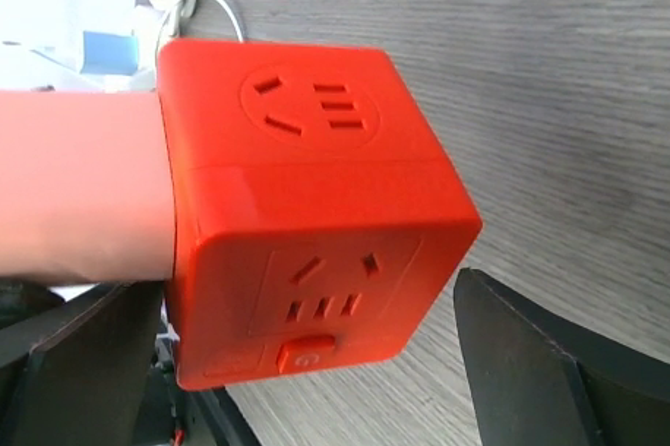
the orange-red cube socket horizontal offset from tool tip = Right: 0.5 cm.
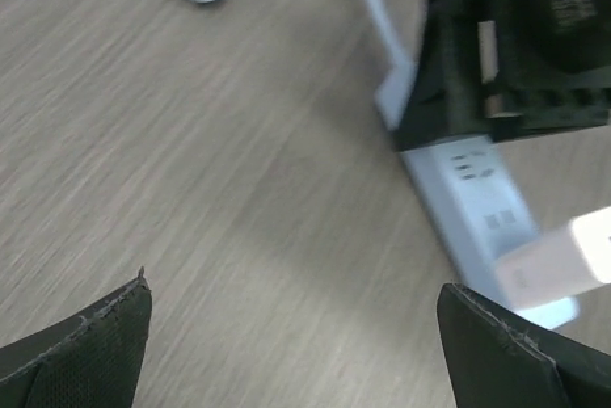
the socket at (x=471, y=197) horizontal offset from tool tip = Right: 9.5 cm.
